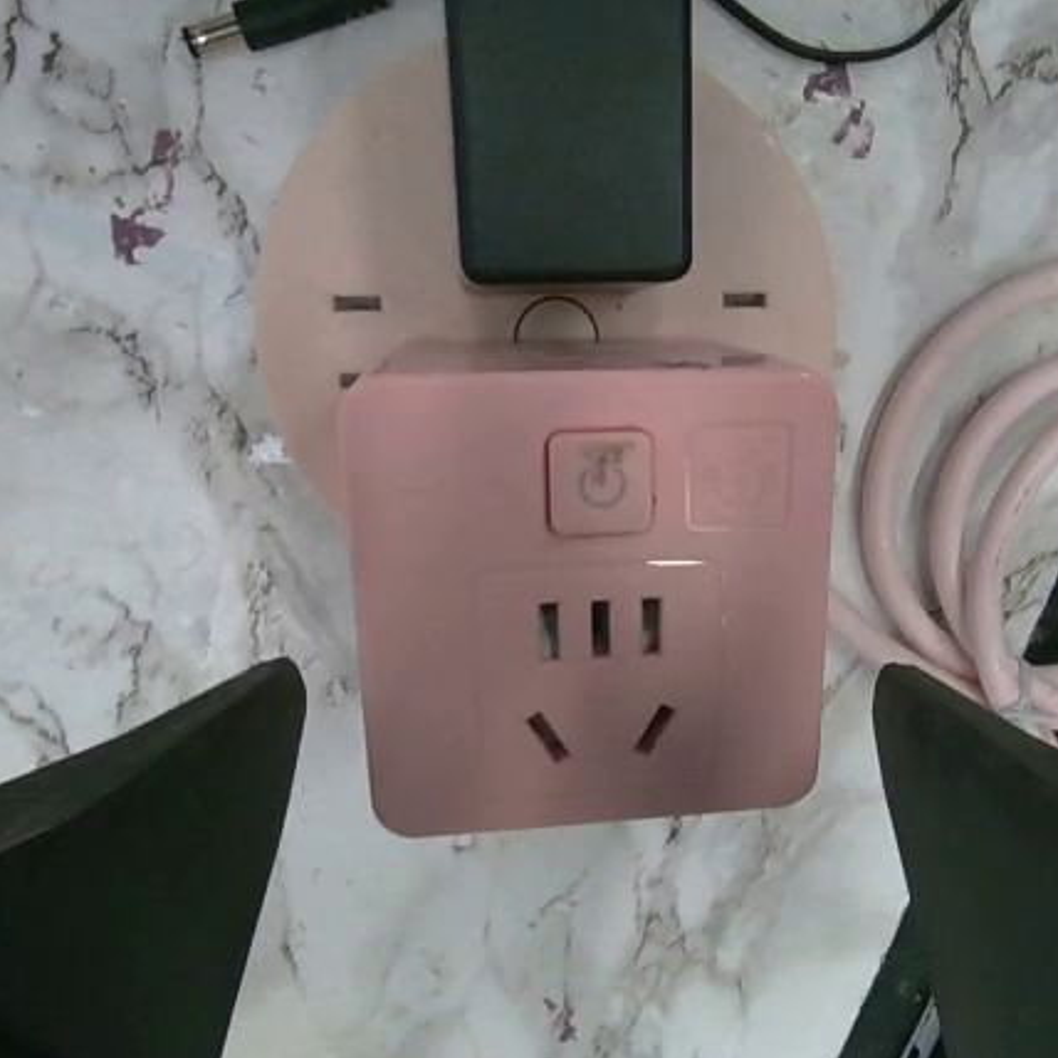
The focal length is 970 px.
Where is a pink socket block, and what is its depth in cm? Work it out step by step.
Pixel: (592, 525)
Endpoints: (357, 594), (826, 559)
Span in the image = √((826 − 357)² + (594 − 559)²) = 470 px
Actual span ≈ 5.7 cm
Distance = focal length × actual span / span in the image = 970 × 5.7 / 470 = 11.8 cm
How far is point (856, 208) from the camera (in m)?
0.20
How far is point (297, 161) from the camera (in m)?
0.17
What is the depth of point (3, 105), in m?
0.17
